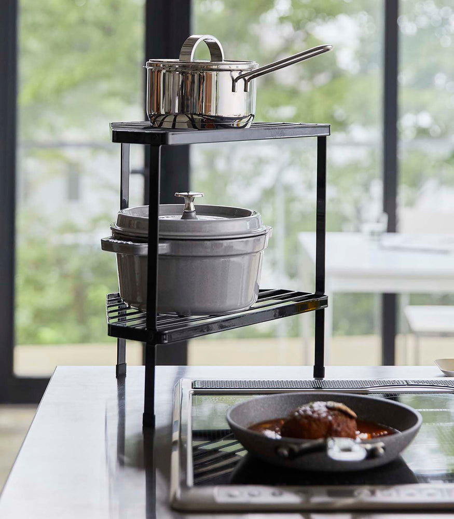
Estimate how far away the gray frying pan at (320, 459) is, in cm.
216.4
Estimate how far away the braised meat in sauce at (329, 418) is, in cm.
220.6
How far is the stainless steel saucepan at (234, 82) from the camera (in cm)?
236.1
